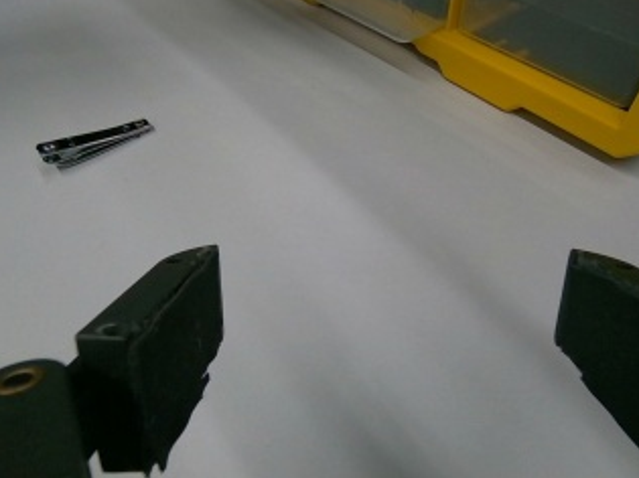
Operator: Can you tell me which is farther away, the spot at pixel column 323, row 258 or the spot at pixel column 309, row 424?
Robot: It's the spot at pixel column 323, row 258.
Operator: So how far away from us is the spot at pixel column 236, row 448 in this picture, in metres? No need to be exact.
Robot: 0.15 meters or so.
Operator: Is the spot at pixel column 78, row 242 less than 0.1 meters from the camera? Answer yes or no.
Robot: No
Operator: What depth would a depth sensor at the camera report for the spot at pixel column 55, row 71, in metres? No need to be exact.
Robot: Approximately 0.32 meters.
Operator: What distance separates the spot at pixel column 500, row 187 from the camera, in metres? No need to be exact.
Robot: It's about 0.22 meters away.
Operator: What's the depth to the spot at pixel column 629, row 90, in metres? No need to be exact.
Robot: 0.20 meters or so.
